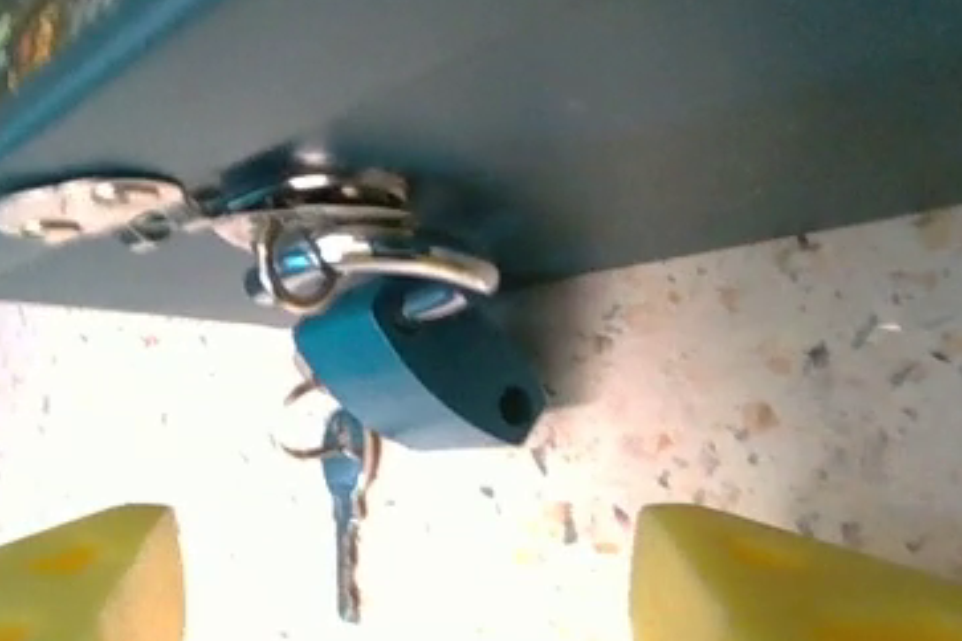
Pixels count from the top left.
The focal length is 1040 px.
displacement to the padlock, fingertip origin, gripper axes
Report lengths in inches. Number only. Positive means left and down and forward.
(+0.0, -0.1, +0.9)
displacement to the catch, fingertip origin, gripper axes
Report lengths in inches. Number only. Use signs: + is left and down and forward.
(+0.9, -1.4, +0.0)
Which way is the key from the fingertips, left or right, and how far, in inches? Number only. Count left as positive.
+0.3
Along the direction of approach, how far does the key lie ahead of the tips, in inches? Number only.
1.8
